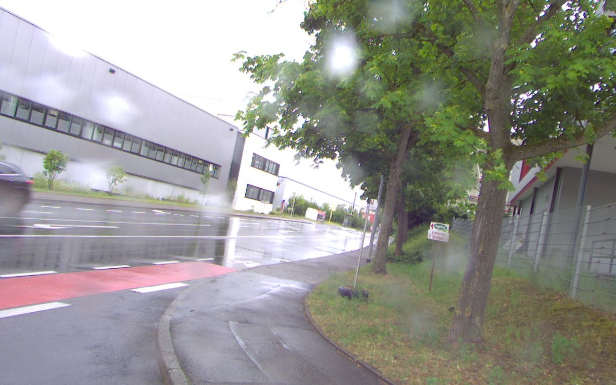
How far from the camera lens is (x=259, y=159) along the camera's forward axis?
2389 inches

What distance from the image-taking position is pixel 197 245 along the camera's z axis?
16415mm

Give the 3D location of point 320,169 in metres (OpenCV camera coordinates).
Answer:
(0.19, -0.32, 6.99)

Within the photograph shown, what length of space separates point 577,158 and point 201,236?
49.8 feet

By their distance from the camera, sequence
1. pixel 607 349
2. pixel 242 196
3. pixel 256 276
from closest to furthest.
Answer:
pixel 607 349 < pixel 256 276 < pixel 242 196

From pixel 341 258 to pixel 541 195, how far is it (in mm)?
9755

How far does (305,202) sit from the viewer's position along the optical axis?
259 ft

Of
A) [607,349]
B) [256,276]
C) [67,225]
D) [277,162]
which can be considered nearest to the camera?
[607,349]

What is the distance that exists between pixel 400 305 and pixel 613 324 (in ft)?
13.4

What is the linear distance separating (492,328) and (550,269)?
2827mm

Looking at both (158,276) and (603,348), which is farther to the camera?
(158,276)

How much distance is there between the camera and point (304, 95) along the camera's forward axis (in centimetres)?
599

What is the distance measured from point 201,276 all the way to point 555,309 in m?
7.06

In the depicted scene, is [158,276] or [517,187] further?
[158,276]

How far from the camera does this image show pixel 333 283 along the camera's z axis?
11.4 metres

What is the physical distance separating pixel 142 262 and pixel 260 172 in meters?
50.4

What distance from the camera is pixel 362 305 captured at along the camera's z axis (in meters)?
8.63

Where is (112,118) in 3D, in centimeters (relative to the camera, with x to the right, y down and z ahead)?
(-1492, -536, 3773)

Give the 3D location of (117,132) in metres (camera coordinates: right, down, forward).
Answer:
(-14.86, -4.49, 38.59)

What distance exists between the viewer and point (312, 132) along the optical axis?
7.97 meters

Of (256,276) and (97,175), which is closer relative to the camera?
(256,276)

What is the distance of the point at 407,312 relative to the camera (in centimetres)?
838

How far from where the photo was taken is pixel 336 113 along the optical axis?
5646 mm
